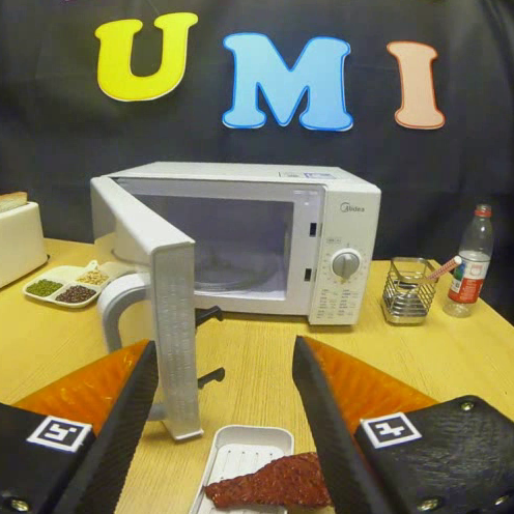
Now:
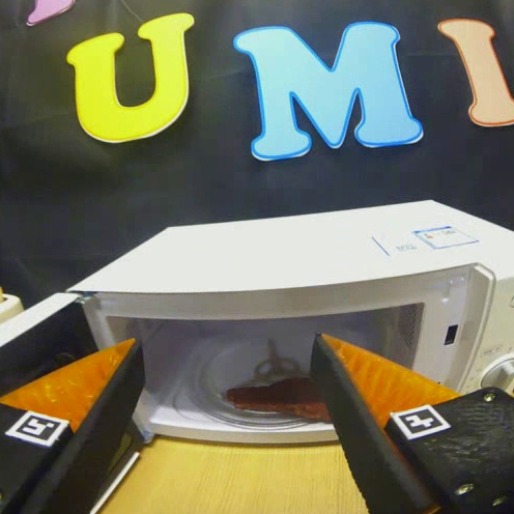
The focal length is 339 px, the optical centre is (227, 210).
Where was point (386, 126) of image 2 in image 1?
[323, 116]
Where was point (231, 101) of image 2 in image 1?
[214, 83]
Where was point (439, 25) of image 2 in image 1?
[389, 45]
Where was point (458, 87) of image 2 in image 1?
[392, 95]
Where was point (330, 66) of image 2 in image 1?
[290, 68]
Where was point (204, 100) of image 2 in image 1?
[194, 79]
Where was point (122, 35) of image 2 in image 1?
[142, 22]
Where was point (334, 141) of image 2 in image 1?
[283, 121]
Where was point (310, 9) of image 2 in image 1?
[288, 22]
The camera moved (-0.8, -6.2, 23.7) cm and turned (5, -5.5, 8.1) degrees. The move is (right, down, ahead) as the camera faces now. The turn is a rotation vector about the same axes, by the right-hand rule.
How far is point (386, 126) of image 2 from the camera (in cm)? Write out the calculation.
Same point in image 1: (323, 116)
Lens distortion: too large to triangulate
Estimated depth ≈ 55.2 cm
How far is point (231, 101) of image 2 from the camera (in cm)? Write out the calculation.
Same point in image 1: (214, 83)
Lens distortion: too large to triangulate
Estimated depth ≈ 60.3 cm
